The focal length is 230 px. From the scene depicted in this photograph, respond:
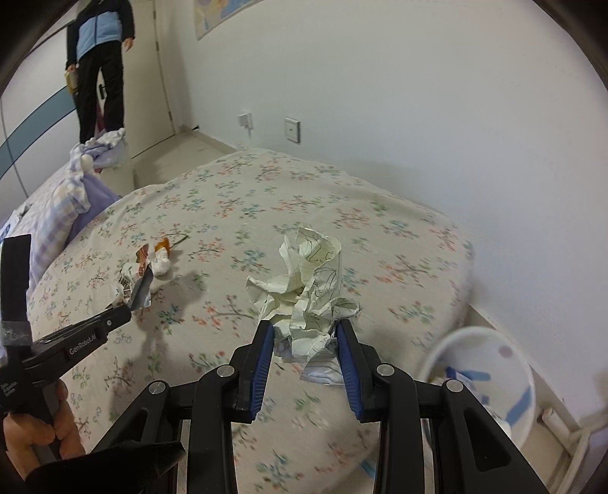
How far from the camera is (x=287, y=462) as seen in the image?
14.0 cm

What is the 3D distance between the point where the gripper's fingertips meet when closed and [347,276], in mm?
152

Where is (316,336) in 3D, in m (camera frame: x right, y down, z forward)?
(0.005, 0.034, 0.109)

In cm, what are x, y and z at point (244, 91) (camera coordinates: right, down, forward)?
(-29.1, -83.8, 86.5)

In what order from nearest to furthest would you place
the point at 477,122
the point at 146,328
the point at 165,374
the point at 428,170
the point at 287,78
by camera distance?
the point at 165,374 → the point at 146,328 → the point at 477,122 → the point at 428,170 → the point at 287,78

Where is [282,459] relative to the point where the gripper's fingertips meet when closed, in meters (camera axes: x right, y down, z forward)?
(-0.020, 0.119, 0.013)

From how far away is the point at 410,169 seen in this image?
483 mm

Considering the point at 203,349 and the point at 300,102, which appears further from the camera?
the point at 300,102

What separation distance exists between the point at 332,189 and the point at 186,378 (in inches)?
13.70

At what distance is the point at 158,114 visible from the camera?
6.021 ft

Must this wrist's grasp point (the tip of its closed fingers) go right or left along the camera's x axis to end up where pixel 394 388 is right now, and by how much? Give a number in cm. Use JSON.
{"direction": "right", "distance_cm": 2.8}

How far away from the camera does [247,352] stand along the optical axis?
8.8 cm

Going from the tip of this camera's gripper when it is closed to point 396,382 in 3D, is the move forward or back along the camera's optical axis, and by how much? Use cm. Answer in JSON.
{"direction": "back", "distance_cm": 6.1}

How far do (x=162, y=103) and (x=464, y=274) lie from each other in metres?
3.001

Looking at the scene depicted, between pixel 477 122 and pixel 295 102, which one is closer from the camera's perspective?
pixel 477 122

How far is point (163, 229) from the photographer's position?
1.152ft

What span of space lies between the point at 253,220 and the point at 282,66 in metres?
0.687

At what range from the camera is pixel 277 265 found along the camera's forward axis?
0.289m

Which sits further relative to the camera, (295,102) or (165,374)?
(295,102)

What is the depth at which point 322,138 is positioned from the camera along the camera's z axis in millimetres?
666

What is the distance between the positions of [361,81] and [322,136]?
24.4 cm

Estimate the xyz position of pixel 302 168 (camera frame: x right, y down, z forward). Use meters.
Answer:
(-0.006, -0.197, 0.442)

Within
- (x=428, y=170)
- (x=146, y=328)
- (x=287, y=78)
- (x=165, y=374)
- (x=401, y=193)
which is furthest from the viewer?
(x=287, y=78)

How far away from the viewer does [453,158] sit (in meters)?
0.379

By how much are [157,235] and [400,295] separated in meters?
0.382

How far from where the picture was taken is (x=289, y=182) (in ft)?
1.336

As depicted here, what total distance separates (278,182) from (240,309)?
0.862 ft
